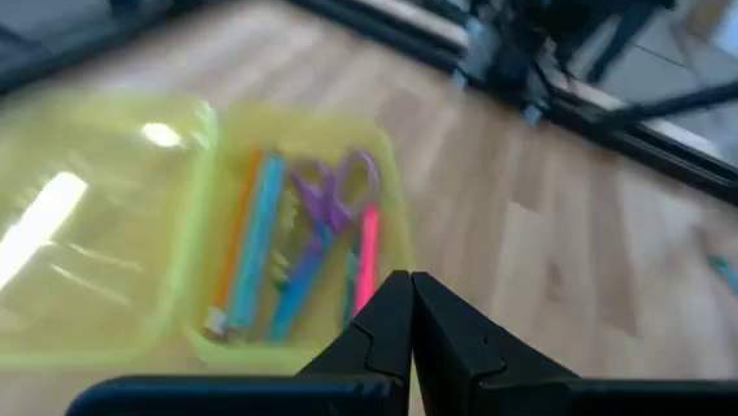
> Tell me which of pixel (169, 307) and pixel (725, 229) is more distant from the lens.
pixel (725, 229)
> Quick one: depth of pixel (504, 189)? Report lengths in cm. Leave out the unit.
43.6
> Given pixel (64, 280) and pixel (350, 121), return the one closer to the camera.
pixel (64, 280)
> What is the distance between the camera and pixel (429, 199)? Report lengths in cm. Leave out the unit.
39.3
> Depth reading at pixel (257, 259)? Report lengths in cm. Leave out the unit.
29.0
